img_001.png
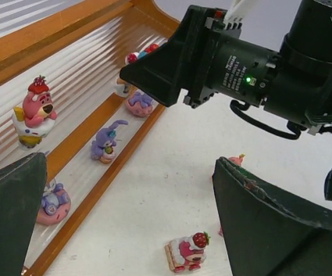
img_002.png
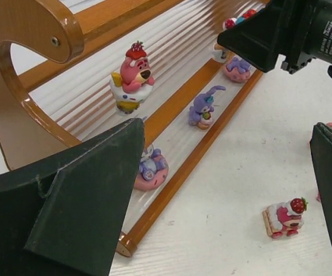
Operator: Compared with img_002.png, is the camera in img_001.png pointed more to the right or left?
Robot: Right
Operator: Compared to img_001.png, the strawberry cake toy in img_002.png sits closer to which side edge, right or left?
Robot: Right
